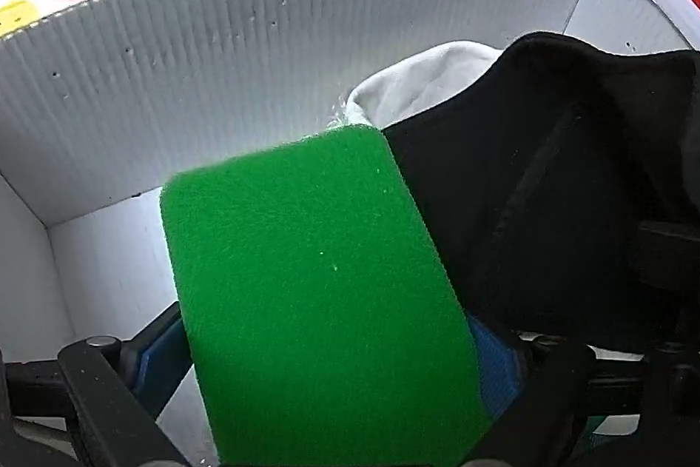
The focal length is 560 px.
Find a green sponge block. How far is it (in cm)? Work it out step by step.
Position in the image: (322, 292)
Opposite edges: (193, 357), (451, 285)
Size in the image = sqrt((451 - 193)^2 + (357 - 285)^2) = 268 px
True size ≈ 6.1 cm
Depth = focal length * true size / size in the image = 560 * 6.1 / 268 = 12.7 cm
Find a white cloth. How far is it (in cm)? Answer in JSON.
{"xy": [426, 85], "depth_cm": 22.1}
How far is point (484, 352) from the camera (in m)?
0.112
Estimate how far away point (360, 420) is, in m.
0.111
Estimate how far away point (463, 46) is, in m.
0.220
